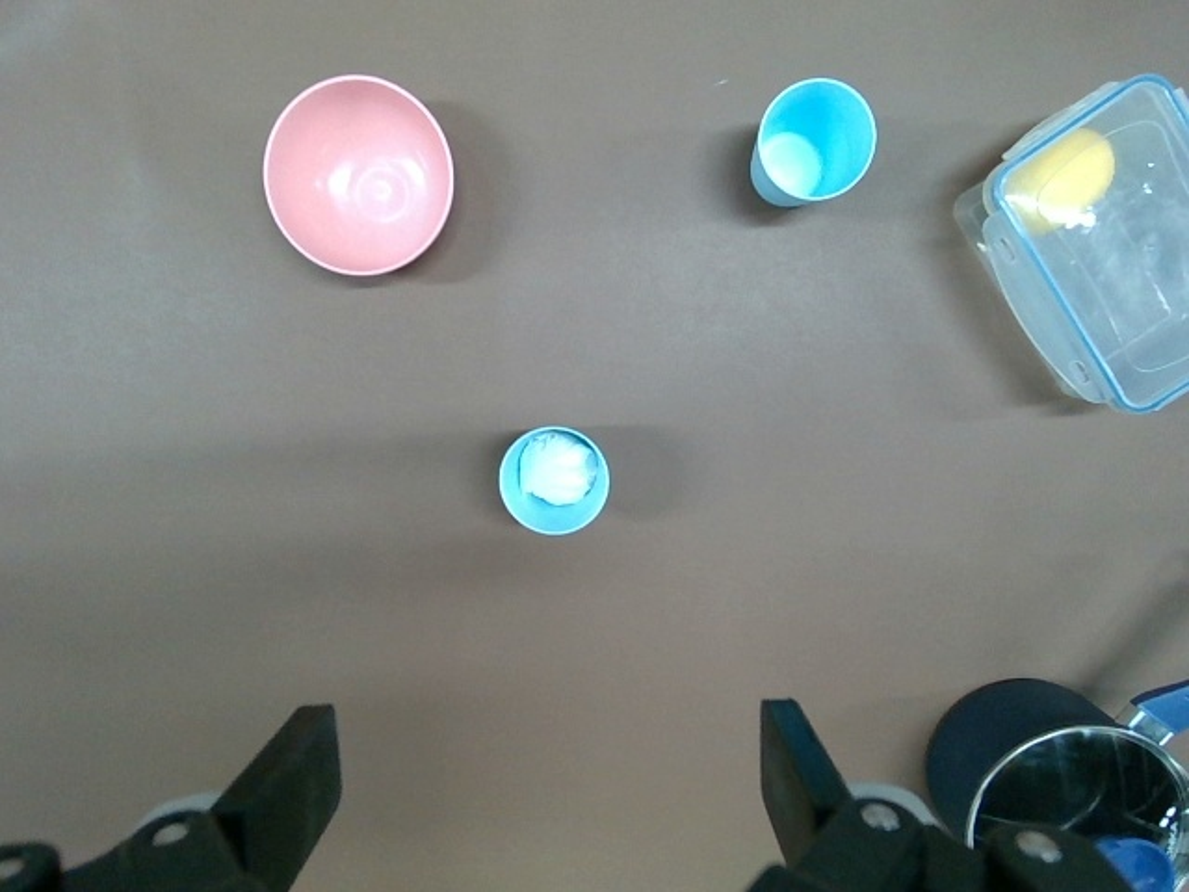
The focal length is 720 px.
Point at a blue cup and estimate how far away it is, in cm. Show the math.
Location: (814, 144)
Edge pixels: (813, 78), (813, 201)
Apparent span = 201 - 78 = 123 px
Actual span ≈ 8.9 cm
Depth = focal length * actual span / apparent span = 720 * 8.9 / 123 = 52.1 cm
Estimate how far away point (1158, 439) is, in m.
0.57
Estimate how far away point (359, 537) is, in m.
0.60
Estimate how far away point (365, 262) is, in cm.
53.5
